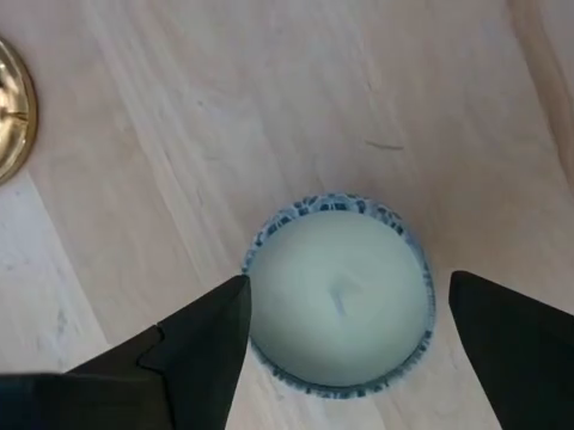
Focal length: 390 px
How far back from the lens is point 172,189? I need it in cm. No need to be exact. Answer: 15
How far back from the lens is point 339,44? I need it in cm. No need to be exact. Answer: 14
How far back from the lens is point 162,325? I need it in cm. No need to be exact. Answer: 8
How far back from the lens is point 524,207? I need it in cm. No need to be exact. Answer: 13
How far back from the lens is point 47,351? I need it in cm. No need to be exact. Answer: 17
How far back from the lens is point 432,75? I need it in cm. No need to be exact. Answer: 13
